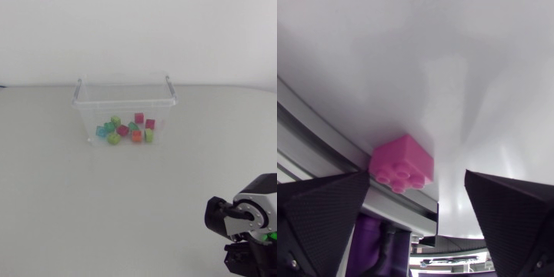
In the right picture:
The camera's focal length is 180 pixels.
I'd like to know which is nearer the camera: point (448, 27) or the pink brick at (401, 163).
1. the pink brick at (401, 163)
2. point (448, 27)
2
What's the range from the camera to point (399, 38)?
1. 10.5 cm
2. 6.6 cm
2
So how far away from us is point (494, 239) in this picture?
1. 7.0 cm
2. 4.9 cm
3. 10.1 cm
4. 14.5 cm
1
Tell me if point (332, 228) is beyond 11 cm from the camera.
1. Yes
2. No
2
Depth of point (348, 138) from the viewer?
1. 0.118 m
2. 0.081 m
1
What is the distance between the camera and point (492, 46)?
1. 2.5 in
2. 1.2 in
1
